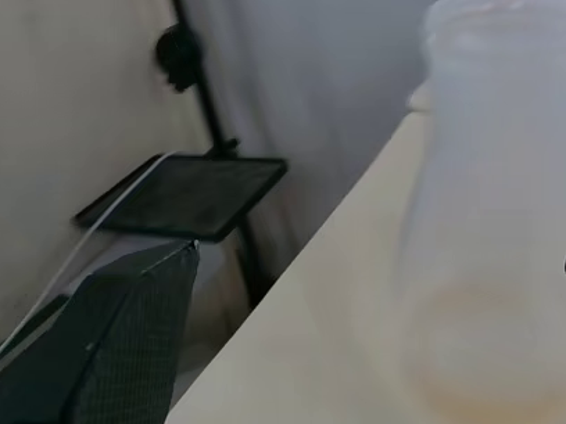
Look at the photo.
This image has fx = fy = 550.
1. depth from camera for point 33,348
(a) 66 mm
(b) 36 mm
a
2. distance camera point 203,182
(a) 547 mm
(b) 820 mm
b
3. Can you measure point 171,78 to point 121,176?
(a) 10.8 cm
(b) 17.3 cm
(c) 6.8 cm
b
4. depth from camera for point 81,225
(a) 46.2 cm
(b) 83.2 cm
b
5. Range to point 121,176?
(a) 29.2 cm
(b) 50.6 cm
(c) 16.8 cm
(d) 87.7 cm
d
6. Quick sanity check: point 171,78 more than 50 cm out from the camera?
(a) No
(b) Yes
b
